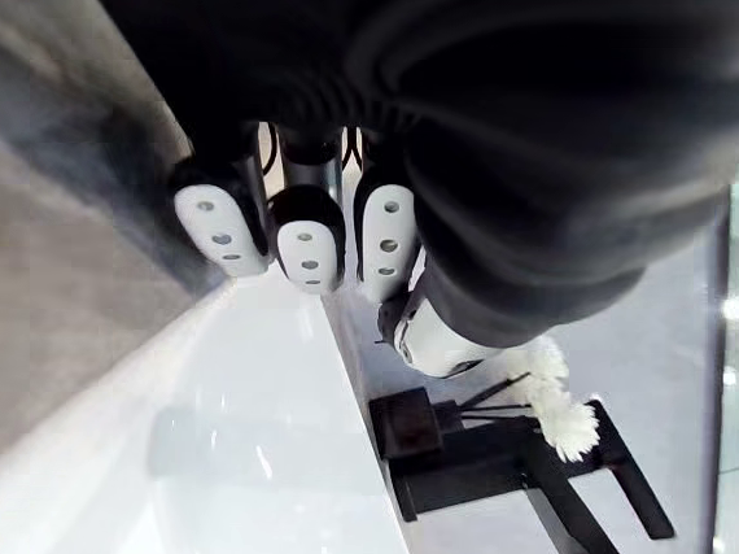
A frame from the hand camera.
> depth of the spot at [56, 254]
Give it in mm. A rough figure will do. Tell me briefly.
Looks like 66 millimetres.
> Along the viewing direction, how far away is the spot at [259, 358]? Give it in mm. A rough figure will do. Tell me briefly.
Depth: 167 millimetres.
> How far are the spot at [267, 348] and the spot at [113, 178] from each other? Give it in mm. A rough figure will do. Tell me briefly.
It's about 103 millimetres.
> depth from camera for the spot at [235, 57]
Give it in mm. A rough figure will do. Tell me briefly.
The camera is 63 millimetres from the spot at [235, 57].
